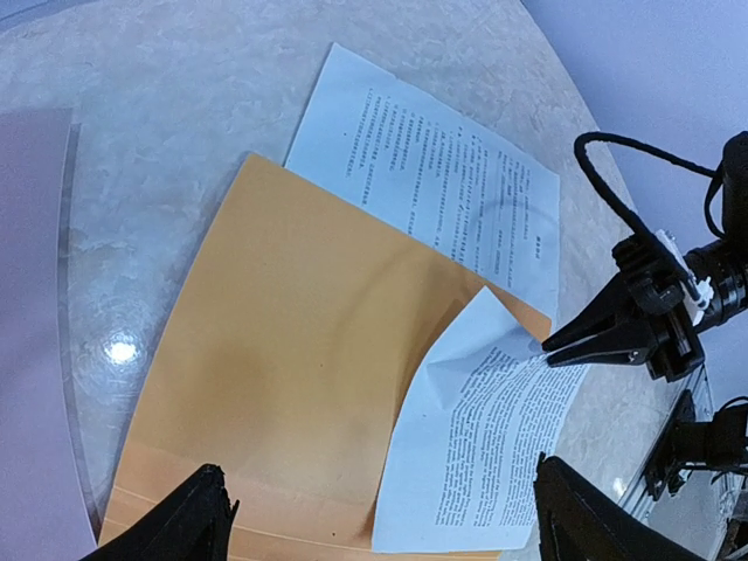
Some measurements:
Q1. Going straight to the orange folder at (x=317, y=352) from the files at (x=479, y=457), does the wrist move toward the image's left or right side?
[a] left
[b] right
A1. [a] left

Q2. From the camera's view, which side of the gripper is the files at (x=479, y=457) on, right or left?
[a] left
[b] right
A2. [b] right

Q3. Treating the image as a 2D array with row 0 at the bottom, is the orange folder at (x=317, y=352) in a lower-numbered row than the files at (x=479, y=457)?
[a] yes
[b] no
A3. [b] no

